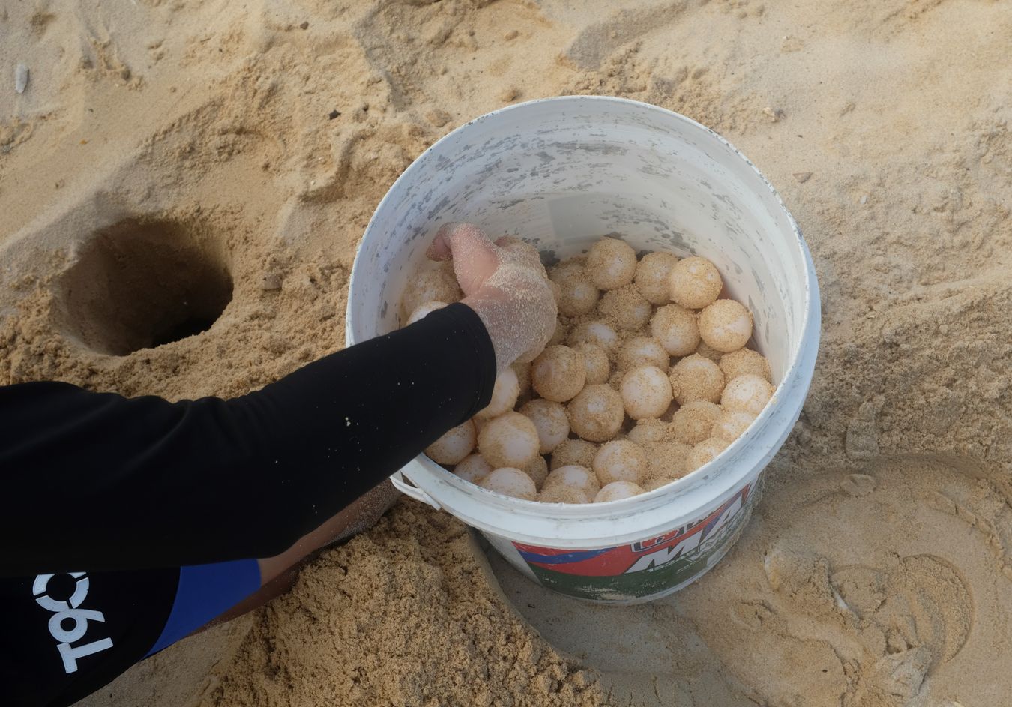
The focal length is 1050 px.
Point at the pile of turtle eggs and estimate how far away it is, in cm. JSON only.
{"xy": [612, 380], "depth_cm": 83.4}
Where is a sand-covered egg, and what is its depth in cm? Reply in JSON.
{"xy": [509, 441], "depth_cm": 74.3}
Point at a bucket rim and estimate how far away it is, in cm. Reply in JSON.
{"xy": [677, 487], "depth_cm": 62.2}
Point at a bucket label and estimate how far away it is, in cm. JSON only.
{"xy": [641, 558], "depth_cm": 71.1}
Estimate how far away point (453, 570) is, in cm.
78.7
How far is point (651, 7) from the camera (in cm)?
104.5
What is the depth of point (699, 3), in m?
1.055
